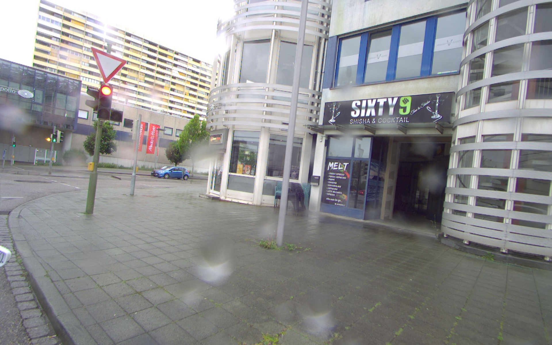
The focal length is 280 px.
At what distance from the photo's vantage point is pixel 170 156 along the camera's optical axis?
2102 inches

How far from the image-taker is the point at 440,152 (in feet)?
45.6

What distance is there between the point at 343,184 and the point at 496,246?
5.56 meters

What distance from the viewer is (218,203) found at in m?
12.2

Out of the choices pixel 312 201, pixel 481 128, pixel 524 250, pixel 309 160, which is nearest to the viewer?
pixel 524 250

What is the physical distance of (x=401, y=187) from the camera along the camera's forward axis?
24741mm

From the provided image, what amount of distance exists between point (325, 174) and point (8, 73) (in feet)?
147

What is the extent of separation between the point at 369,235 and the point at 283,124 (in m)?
6.54

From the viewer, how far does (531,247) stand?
5886 mm

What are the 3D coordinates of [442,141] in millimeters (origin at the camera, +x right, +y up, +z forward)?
(6205, 1419, 10642)

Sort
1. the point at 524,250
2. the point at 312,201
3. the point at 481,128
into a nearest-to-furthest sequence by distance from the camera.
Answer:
the point at 524,250 < the point at 481,128 < the point at 312,201

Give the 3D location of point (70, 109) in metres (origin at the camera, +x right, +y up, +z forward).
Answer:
(-29.66, 9.73, 40.58)

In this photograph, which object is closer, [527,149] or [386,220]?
[527,149]

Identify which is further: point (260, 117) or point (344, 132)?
point (260, 117)

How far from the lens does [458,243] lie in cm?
694

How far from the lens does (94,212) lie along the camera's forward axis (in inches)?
293

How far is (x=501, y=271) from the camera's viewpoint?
599 cm

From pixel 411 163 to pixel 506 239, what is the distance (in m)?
12.8

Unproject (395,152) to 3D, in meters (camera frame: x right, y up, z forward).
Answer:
(5.06, 1.15, 12.12)

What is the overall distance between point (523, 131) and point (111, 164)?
56.8m

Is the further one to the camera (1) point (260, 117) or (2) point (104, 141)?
(2) point (104, 141)

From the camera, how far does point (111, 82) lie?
7154mm

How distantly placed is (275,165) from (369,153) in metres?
4.05
